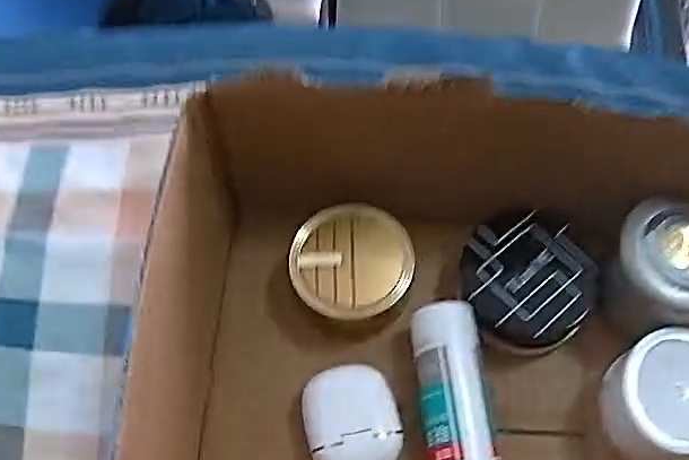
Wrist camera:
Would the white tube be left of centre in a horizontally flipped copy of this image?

Yes

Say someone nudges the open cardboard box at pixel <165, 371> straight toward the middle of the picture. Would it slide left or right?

Right

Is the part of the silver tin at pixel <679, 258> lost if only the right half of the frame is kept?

No

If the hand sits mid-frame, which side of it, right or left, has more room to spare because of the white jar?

Left

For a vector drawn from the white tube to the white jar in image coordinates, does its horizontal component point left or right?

Right

